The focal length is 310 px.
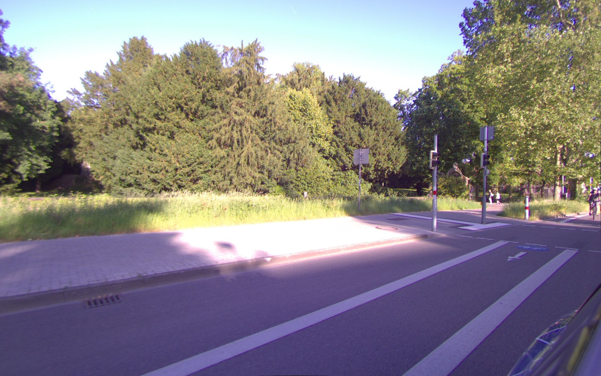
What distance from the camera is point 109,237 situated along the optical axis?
8.21 metres

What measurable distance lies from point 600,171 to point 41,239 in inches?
1641

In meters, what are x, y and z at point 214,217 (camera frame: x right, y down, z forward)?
(-2.93, 1.13, 11.08)

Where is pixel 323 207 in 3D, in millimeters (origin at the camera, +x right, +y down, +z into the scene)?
(1315, 1062, 14935)

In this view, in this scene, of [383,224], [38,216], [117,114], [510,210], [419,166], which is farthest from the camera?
[419,166]

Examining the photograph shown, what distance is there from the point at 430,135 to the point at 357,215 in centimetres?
3619

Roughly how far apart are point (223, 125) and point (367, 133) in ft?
52.6

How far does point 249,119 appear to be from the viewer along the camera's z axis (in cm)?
3077

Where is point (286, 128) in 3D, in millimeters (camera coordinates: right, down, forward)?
(-984, -5543, 32299)

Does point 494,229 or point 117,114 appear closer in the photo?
point 494,229

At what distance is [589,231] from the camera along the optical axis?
11713 mm

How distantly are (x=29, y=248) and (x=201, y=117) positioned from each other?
2671cm

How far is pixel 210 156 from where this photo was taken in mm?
29787

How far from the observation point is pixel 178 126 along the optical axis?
2978cm

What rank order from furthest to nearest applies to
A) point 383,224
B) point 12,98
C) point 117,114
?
point 117,114
point 12,98
point 383,224

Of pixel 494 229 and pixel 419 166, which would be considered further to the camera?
pixel 419 166

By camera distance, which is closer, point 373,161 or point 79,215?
point 79,215

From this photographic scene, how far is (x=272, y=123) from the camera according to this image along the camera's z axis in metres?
31.1

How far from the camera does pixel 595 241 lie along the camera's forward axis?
9.20 meters

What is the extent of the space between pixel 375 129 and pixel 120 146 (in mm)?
28587

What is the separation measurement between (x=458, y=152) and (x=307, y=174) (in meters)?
26.4

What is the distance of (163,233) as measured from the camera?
29.5 feet

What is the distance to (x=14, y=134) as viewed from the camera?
28.7 m
